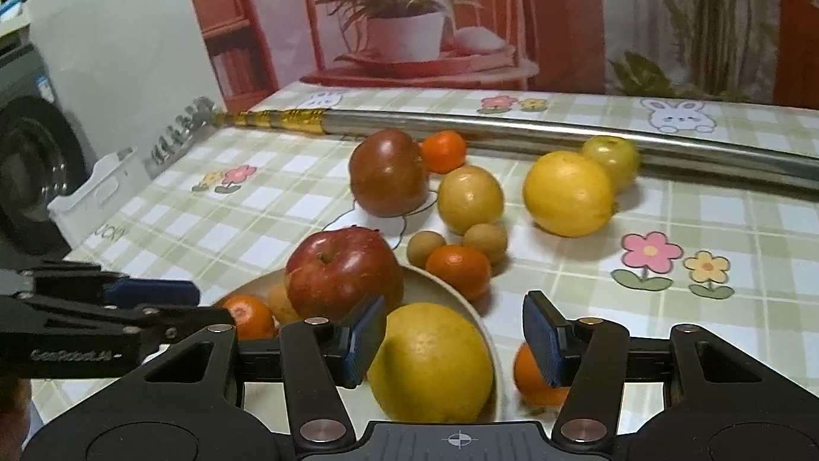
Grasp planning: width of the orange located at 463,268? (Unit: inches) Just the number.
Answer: 1.0
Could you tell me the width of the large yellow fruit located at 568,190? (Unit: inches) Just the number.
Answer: 2.3
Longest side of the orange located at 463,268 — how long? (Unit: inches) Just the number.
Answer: 1.4
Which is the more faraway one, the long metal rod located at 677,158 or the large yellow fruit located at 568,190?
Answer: long metal rod
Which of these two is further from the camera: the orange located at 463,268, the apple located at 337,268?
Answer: orange
